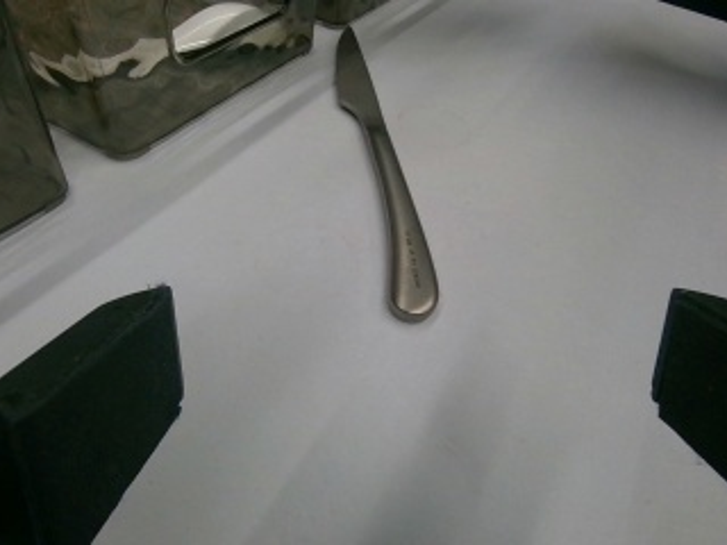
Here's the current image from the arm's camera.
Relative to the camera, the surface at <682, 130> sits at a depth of 30.2 centimetres.
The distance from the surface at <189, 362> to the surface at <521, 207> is 16.0 centimetres.
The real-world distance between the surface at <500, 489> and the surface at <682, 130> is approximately 27.1 centimetres.
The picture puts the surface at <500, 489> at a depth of 14.4 centimetres.
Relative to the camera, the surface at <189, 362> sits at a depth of 15.7 centimetres.
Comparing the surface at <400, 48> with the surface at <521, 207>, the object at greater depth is the surface at <400, 48>.
